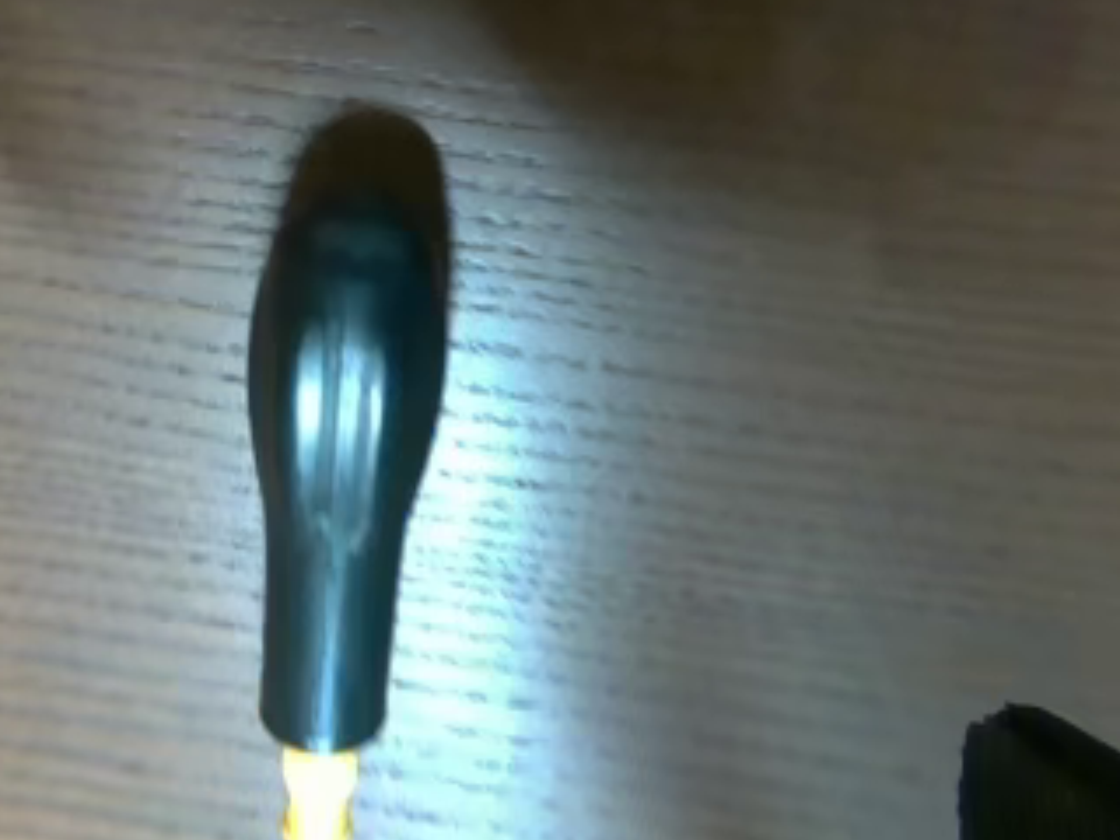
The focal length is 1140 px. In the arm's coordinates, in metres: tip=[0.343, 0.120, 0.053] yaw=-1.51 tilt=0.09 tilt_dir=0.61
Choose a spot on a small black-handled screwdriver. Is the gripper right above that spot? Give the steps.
Small black-handled screwdriver: pixel (351, 302)
Where the gripper would land: (421, 489)
Gap right in the image: about -0.008 m
Gap up in the image: about 0.025 m
Image right, in the arm's axes = (cos(yaw), sin(yaw)) = (cos(-1.51), sin(-1.51)) = (0.061, -0.998)
Image up, in the arm's axes = (-sin(yaw), cos(yaw)) = (0.998, 0.061)
Move = gap right * image right + gap up * image up = -0.008 * (0.061, -0.998) + 0.025 * (0.998, 0.061) = (0.024, 0.010) m
Goal = tip + move = (0.343, 0.120) + (0.024, 0.010) = (0.367, 0.130) m
Length of the move = sqrt(0.024^2 + 0.010^2) = 0.026 m
Lined up (within 0.02 m)? 0.026 >= 0.02, so no
